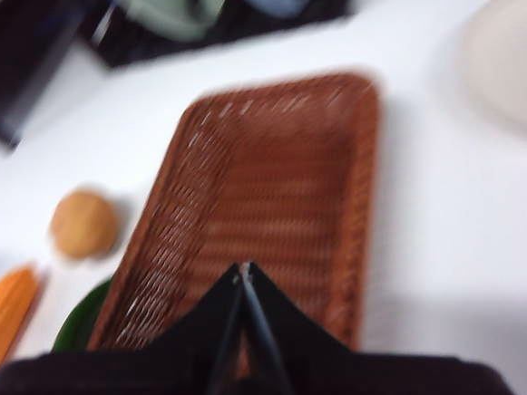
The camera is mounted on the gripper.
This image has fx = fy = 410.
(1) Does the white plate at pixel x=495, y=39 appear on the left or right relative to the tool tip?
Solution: Right
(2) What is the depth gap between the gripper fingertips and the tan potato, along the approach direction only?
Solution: 27 cm
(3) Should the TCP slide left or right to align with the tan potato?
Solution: Left
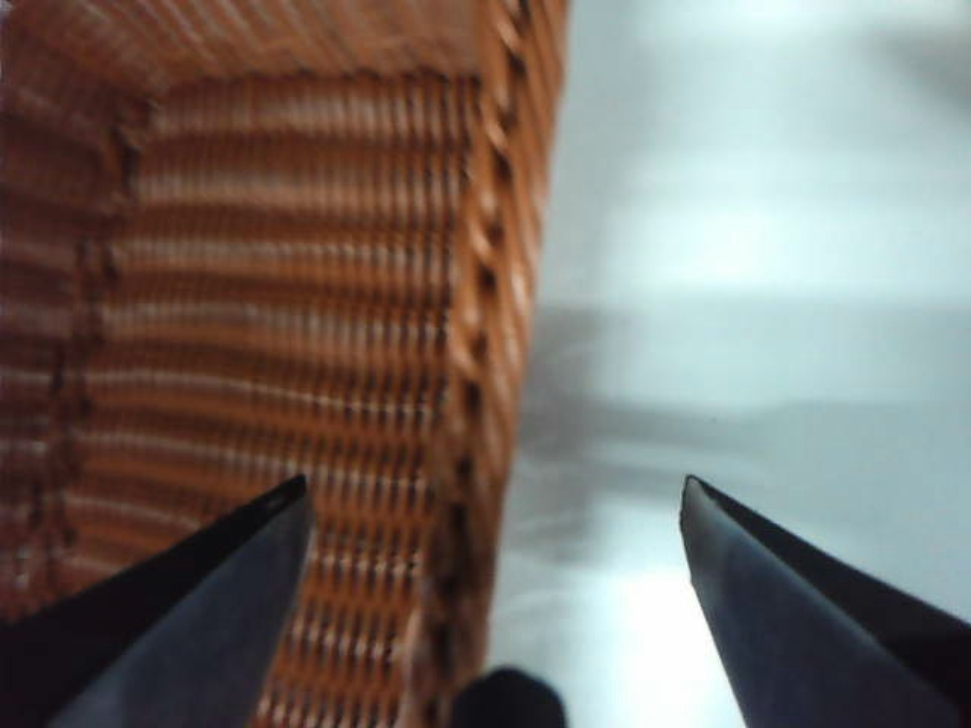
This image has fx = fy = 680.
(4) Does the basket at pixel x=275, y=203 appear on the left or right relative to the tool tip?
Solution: Left
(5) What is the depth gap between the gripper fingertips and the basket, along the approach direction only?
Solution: 11 cm
